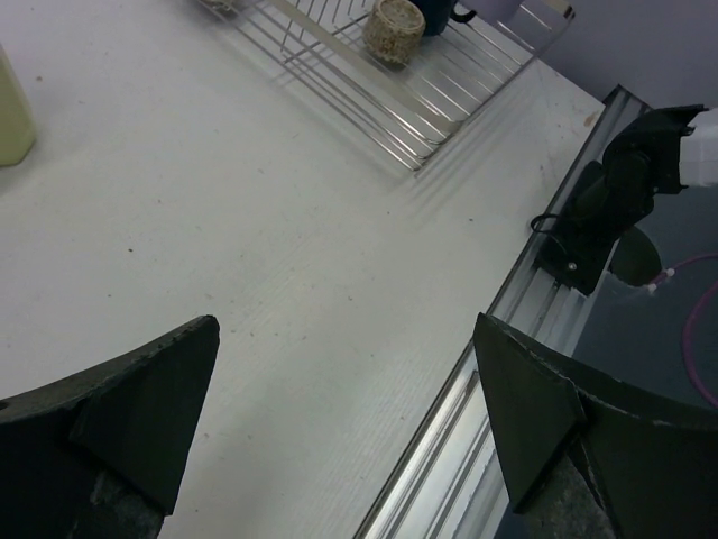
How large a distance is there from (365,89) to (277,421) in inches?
15.64

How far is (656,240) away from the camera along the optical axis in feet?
1.796

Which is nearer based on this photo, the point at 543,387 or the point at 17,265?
the point at 543,387

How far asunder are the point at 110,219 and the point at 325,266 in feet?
0.639

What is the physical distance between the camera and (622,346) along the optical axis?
1.537 feet

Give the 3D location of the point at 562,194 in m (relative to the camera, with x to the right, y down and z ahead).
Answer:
(0.245, -0.097, 0.542)

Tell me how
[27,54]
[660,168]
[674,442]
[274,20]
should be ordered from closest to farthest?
[674,442]
[660,168]
[27,54]
[274,20]

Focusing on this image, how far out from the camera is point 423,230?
466 mm

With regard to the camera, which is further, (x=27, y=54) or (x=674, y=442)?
(x=27, y=54)

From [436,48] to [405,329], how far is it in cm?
41.8

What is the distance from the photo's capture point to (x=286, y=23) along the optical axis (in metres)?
0.549

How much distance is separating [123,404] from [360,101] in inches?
19.43

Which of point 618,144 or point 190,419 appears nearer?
point 190,419

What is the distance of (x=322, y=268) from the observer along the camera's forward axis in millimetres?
416

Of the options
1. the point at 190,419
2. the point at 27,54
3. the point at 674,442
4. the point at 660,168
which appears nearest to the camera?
the point at 674,442

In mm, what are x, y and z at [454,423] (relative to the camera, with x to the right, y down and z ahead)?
(78, 133, 384)

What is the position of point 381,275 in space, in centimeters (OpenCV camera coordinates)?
(1.6, 0.3, 42.9)

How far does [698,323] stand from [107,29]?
2.460 ft

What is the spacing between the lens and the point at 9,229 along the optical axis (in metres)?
0.357

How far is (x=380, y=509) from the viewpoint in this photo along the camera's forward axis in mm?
340

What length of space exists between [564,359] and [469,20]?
0.631m

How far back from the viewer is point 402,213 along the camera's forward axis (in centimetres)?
46.8

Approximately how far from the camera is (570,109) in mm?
628
